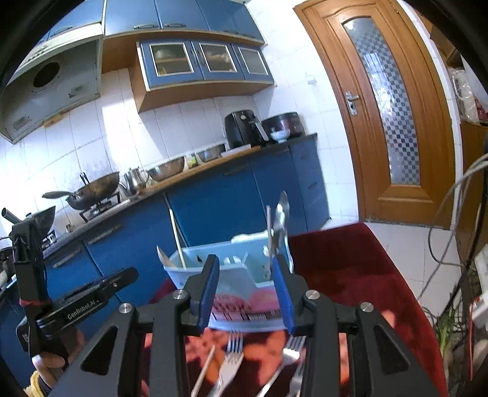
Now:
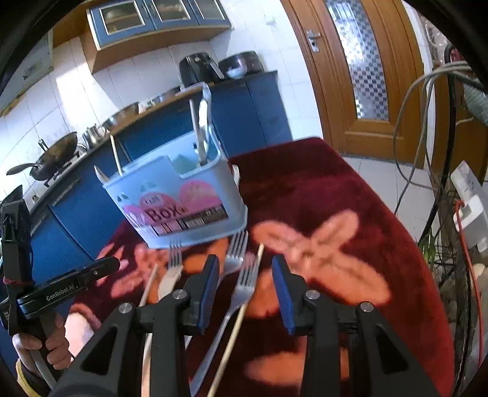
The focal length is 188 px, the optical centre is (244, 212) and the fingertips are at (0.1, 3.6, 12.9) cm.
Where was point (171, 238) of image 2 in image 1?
[230, 325]
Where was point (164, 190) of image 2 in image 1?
[237, 293]
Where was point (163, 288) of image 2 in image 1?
[225, 373]
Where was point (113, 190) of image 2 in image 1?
[176, 276]
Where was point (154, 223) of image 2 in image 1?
[216, 311]
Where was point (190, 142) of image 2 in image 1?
[260, 245]
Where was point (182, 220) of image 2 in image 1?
[246, 313]
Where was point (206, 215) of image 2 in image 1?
[270, 313]
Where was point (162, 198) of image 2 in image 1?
[232, 298]
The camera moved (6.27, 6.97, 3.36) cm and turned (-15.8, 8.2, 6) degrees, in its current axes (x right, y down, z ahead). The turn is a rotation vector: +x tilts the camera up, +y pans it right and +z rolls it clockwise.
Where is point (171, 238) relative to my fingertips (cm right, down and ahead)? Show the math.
Same point in image 1: (230, 325)
Lens distortion: too large to triangulate
Depth by eye ≈ 27.5 cm
Right of the camera ≈ -11.4 cm
Down from the camera ≈ 4.2 cm
Offset = (right, down, depth) − fingertips = (-11.4, 4.2, 27.5) − (0.1, 3.6, 12.9) = (-11.5, 0.6, 14.6) cm
Would closing now pinch that exact spot? no
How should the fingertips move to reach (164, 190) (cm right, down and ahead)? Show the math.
Same point in image 1: (237, 293)
Lens distortion: too large to triangulate
Depth by eye ≈ 21.9 cm
Right of the camera ≈ -10.1 cm
Down from the camera ≈ -2.7 cm
Offset = (right, down, depth) − fingertips = (-10.1, -2.7, 21.9) − (0.1, 3.6, 12.9) = (-10.2, -6.3, 9.0) cm
Would closing now pinch that exact spot? no
